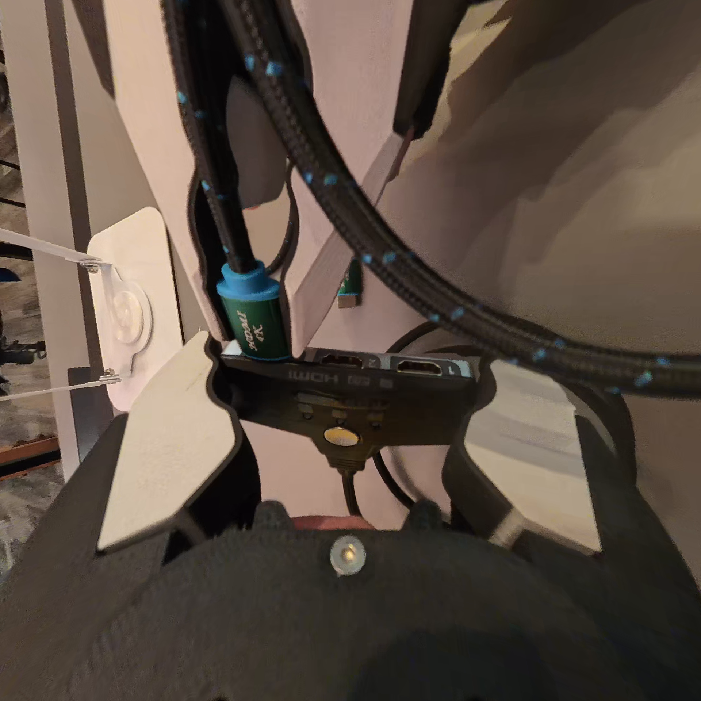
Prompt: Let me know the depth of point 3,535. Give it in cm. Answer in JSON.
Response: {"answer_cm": 281.1}

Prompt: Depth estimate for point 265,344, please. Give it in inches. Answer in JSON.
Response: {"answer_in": 3.7}

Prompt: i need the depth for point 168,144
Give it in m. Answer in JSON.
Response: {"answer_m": 0.070}

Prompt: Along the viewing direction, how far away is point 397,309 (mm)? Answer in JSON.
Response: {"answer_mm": 212}

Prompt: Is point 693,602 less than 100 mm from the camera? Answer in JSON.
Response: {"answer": true}

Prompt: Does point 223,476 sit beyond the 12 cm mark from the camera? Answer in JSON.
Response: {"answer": false}

